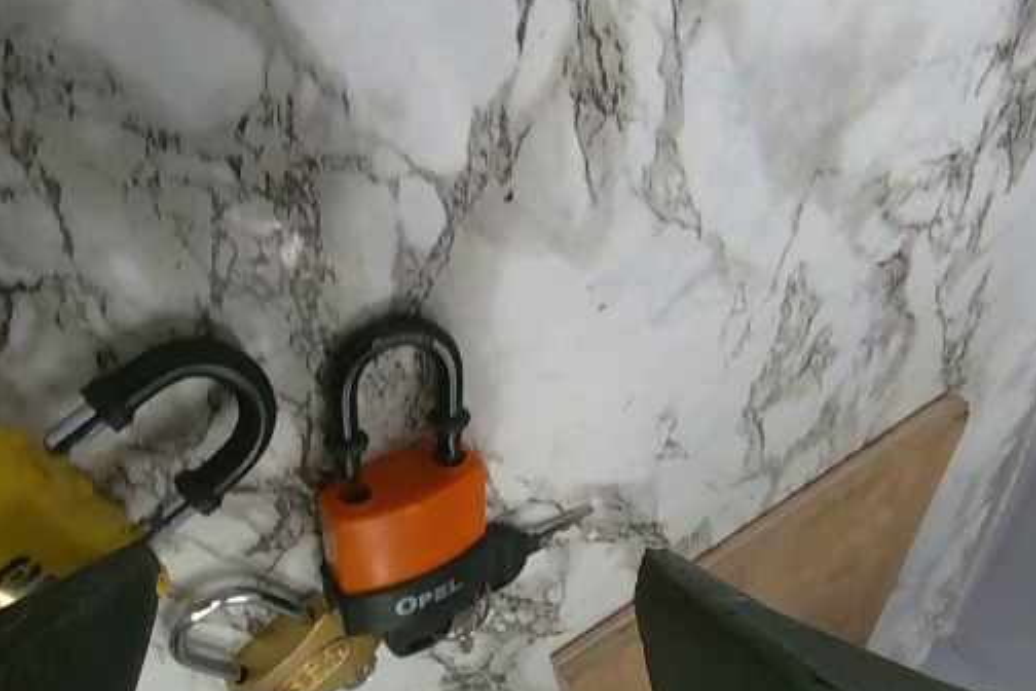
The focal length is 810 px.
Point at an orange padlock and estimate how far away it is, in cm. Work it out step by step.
Pixel: (401, 513)
Endpoints: (329, 485), (484, 485)
Apparent size = 484 - 329 = 155 px
True size ≈ 3.9 cm
Depth = focal length * true size / apparent size = 810 * 3.9 / 155 = 20.4 cm
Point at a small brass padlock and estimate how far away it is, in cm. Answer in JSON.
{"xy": [301, 661], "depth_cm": 22.5}
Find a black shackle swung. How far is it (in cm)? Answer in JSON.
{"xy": [391, 332], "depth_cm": 17.3}
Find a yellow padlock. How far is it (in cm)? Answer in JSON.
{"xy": [7, 517], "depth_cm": 13.7}
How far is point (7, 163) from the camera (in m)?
0.121
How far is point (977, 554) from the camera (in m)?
0.610
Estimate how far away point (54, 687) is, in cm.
10.9
